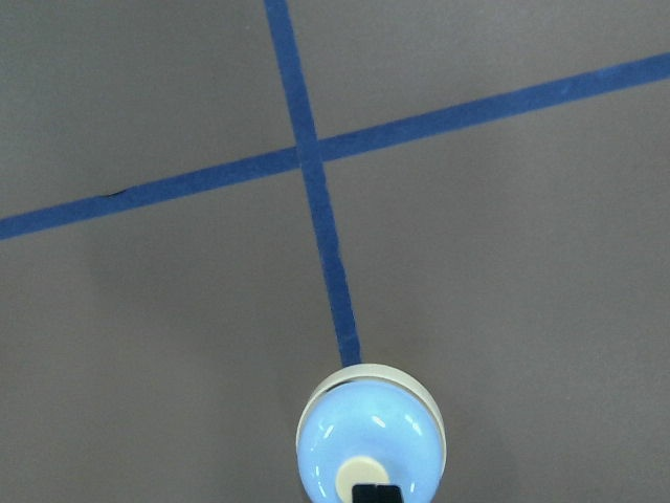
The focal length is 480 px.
1. The spot at pixel x=258, y=84: less than 10cm from camera?
No.
2. Does the camera see the spot at pixel x=155, y=468 from a shorter distance than the spot at pixel x=583, y=81?
No.
3. Work out how far the spot at pixel x=366, y=132 is from the camera's viewpoint.
21.8cm.
4. What's the distance from my viewpoint to the spot at pixel x=665, y=108?
20.2cm.
